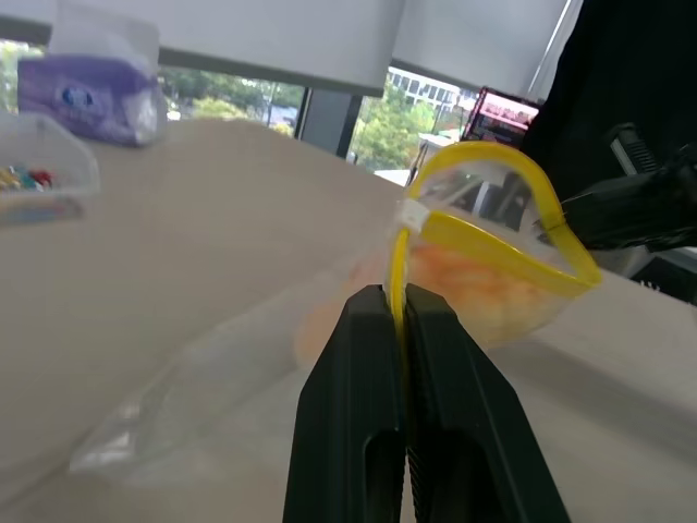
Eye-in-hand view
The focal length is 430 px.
| depth to pixel 53,100 | 372 mm. |
| camera proximity pixel 164,105 vs pixel 428,300 | Pixel 428,300. |
| camera-to-pixel 122,119 distance | 406 mm. |
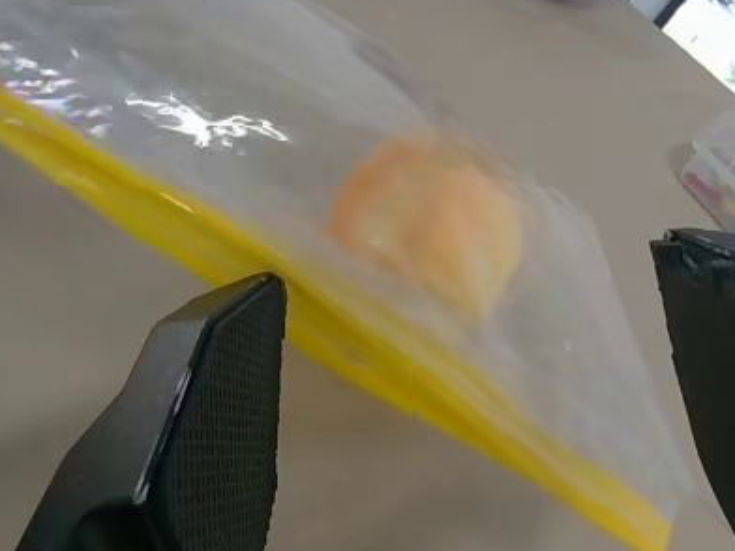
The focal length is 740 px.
| depth to pixel 726,501 | 79 mm. |
| camera-to-pixel 726,259 distance | 79 mm. |
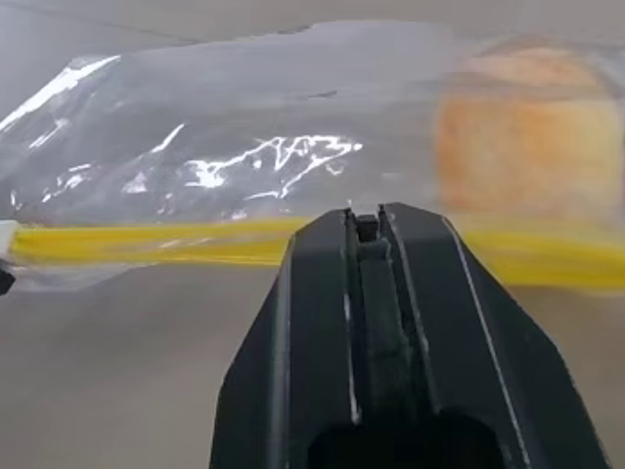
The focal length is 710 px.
| depth to pixel 517,386 | 64 mm. |
| camera-to-pixel 472,181 distance | 172 mm. |
